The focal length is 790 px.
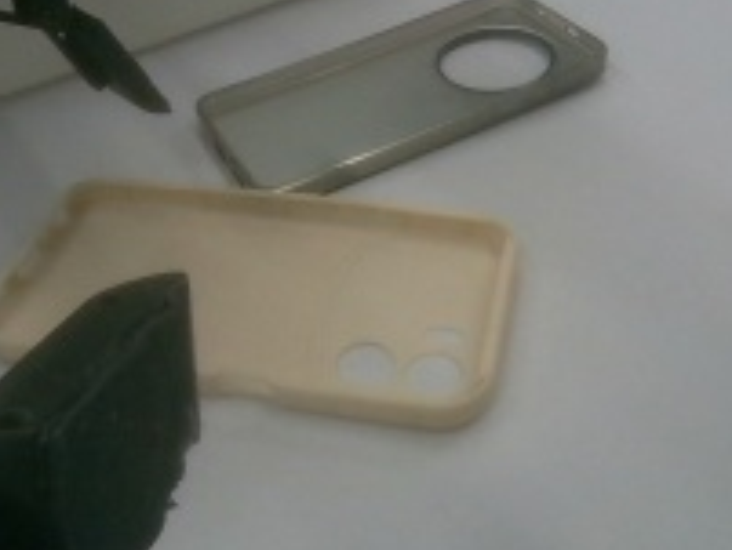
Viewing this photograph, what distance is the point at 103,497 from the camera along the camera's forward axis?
0.072 metres

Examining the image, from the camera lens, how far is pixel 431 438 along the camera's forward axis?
222 mm

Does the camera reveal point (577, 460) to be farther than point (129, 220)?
No

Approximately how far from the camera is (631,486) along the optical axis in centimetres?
20.6

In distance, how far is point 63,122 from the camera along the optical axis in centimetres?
34.9

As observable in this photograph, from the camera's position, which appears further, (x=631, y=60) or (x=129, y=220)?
(x=631, y=60)

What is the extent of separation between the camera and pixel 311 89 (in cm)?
35.1

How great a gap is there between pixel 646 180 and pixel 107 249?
19.9cm

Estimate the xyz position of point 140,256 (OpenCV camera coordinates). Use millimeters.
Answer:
(-80, -7, 286)

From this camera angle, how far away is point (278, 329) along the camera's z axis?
0.255 m

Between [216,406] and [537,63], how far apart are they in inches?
8.41

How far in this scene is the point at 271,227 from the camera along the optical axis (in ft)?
0.947

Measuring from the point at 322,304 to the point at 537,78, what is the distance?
151 millimetres

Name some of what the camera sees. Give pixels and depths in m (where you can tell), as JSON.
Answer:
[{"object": "clear case", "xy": [398, 92]}, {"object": "beige case", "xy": [278, 304], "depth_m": 0.262}]

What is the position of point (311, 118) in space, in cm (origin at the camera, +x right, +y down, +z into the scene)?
(-2.3, -6.6, 33.6)

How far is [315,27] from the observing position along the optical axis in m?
0.389

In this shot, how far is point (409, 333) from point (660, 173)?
0.399 feet

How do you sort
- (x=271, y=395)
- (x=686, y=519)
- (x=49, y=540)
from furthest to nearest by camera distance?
1. (x=271, y=395)
2. (x=686, y=519)
3. (x=49, y=540)
